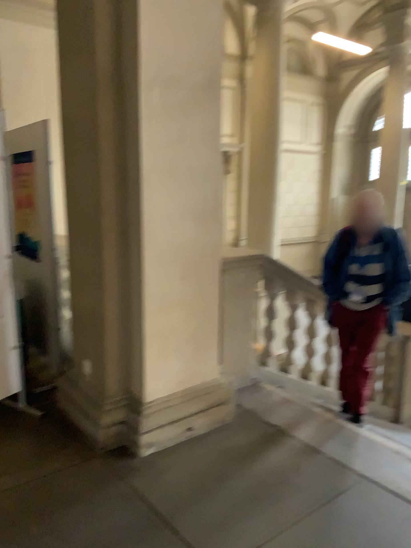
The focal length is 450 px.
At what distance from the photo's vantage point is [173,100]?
243cm

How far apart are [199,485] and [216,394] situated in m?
0.67

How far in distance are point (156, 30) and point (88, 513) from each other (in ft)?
7.78

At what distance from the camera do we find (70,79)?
8.50ft

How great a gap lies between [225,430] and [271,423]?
31 cm

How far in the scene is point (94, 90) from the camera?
7.80 ft

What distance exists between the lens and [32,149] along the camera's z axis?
3434 millimetres

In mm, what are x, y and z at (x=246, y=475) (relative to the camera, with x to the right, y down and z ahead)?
(208, 1058, 2365)

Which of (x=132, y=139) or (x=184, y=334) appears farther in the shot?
(x=184, y=334)

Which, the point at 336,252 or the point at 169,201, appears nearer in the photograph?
the point at 169,201

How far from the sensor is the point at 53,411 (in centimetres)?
300

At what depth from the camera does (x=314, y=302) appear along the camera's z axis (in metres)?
3.99

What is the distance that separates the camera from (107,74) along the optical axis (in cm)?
238

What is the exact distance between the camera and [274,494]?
7.28 ft

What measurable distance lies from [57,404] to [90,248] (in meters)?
1.17

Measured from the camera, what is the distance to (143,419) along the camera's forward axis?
101 inches

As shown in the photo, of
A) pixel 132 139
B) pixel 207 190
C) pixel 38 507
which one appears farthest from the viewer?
pixel 207 190

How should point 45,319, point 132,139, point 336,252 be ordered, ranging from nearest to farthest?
1. point 132,139
2. point 336,252
3. point 45,319

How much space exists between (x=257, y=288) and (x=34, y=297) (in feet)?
5.94

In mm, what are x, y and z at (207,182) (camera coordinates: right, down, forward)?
(7, -526, 2637)

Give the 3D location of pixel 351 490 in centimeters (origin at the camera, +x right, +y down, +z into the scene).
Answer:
(72, 109, 226)

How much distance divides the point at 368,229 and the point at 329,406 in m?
1.25

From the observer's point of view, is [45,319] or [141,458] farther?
[45,319]
